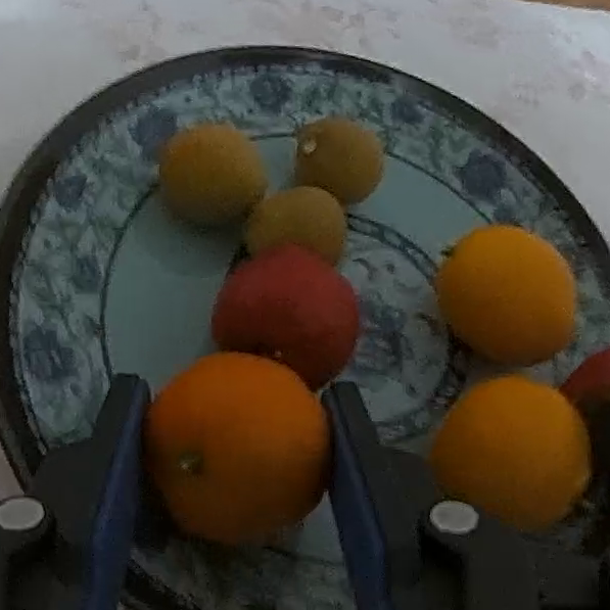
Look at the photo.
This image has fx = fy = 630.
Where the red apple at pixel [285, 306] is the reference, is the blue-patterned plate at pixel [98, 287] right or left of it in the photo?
left
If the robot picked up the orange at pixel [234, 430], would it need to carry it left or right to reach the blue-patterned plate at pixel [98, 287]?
left
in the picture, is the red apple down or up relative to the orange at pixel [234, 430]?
up
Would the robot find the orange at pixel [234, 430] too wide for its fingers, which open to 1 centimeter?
yes
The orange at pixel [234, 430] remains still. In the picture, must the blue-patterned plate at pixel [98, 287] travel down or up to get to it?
down
